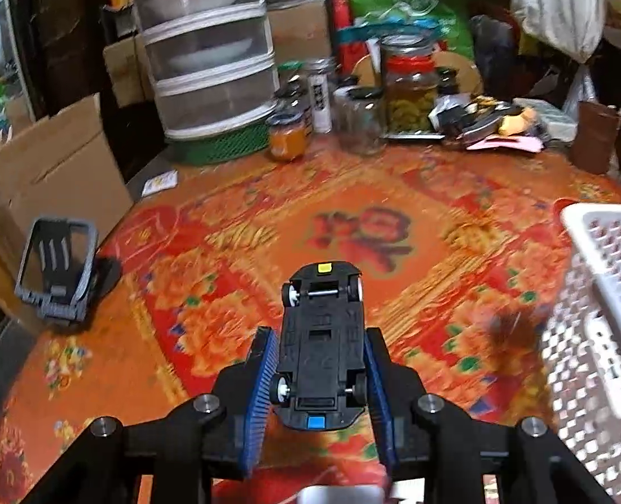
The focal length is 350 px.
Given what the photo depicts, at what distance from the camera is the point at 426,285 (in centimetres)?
32.4

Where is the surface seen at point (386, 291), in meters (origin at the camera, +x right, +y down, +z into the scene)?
(0.073, 0.038, 0.327)

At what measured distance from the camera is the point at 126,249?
43.9cm

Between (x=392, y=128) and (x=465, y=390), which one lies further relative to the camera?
(x=392, y=128)

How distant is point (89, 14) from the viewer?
0.797 m

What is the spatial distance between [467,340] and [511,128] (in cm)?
44.9

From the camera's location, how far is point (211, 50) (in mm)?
516

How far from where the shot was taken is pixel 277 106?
585 mm

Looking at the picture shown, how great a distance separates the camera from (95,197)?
0.435 meters

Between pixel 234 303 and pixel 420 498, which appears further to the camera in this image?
pixel 234 303

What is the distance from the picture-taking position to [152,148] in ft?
3.637

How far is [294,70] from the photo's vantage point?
60.8 centimetres

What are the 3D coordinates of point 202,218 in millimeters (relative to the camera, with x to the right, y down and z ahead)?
(-152, -47, 472)

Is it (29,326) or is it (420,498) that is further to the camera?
(29,326)

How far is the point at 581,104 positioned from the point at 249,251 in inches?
23.67

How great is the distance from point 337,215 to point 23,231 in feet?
1.310

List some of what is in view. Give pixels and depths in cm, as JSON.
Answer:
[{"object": "tabletop", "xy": [215, 299], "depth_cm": 34.8}, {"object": "toy car", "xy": [322, 344], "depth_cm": 10.8}]

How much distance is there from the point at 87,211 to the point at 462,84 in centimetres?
99.7
